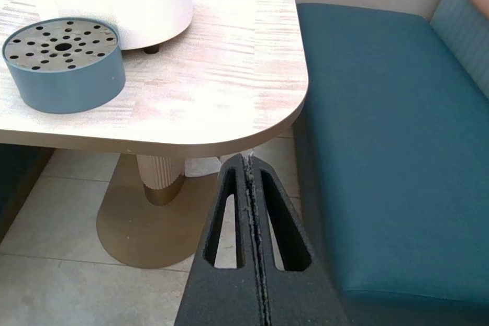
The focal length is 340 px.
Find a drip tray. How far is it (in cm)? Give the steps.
Pixel: (64, 62)
Edge pixels: (11, 75), (121, 56)
Apparent size = √((121 − 11)² + (75 − 56)²) = 112 px
Physical size ≈ 11.2 cm
Depth = focal length × physical size ÷ apparent size = 340 × 11.2 ÷ 112 = 34.0 cm
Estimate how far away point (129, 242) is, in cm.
109.6
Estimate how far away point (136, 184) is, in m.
1.25
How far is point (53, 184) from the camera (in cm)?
124.0
